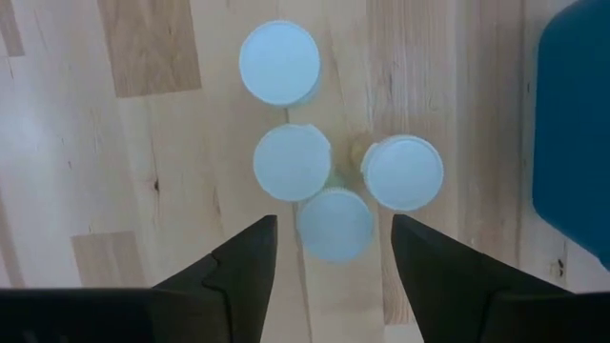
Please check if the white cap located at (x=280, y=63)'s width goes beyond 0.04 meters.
nope
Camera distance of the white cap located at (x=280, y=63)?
0.100 meters or so.
